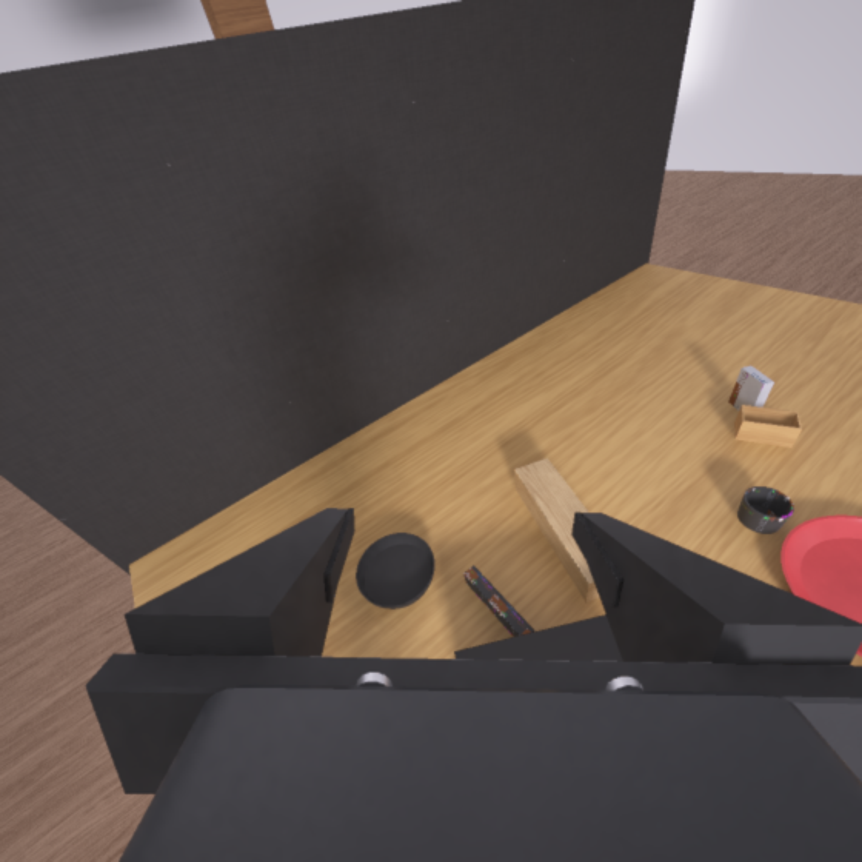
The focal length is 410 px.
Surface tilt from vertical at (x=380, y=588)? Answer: 90°.
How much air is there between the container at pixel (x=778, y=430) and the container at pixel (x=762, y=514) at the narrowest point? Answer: 5.0 inches.
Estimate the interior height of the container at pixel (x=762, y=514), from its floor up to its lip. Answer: 1.3 inches.
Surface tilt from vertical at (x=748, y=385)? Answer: 1°.
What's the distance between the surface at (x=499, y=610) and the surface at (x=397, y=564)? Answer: 6.2 inches.
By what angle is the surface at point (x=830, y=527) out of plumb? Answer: 52°.
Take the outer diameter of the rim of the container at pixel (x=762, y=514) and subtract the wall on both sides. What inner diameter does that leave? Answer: 1.8 inches.
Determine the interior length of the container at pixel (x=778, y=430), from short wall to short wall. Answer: 2.6 inches.
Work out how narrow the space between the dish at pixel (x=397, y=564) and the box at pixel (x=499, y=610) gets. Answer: 1.5 inches.
